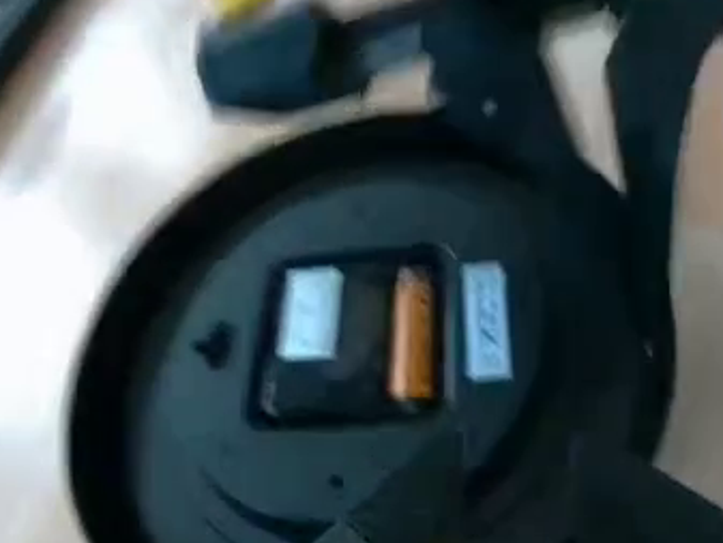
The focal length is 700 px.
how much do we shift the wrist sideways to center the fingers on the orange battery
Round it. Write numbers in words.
Left one inch
